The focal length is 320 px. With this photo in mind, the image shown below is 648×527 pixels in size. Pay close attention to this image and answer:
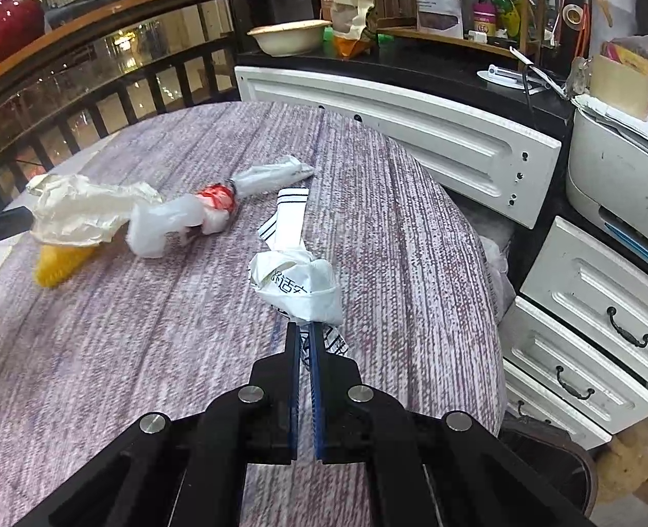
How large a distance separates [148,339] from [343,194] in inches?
7.50

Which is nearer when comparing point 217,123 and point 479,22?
point 217,123

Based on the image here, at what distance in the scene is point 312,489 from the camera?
0.12m

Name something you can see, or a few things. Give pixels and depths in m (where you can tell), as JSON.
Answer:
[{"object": "white cabinet", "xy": [396, 128], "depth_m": 0.494}, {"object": "round table", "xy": [108, 359], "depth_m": 0.171}, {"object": "white printed wrapper", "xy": [299, 282], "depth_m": 0.120}, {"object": "foam net", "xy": [57, 264]}]

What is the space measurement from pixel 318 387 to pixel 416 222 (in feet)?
0.59

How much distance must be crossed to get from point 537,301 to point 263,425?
0.57 meters

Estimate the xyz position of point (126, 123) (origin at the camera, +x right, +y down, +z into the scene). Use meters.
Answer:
(-0.848, -0.604, 1.078)

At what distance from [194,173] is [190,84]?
1211 millimetres

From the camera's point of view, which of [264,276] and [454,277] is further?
[454,277]

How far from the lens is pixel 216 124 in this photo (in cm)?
41.7

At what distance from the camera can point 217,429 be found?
0.199 feet

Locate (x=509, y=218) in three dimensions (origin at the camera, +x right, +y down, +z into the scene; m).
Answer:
(0.312, -0.073, 0.462)

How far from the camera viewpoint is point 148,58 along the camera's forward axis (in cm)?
98.8

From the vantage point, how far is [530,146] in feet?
1.10

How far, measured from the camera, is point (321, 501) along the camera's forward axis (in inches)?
4.53

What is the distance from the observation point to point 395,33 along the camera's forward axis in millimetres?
527

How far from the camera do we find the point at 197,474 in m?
0.05

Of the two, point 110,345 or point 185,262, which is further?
point 185,262
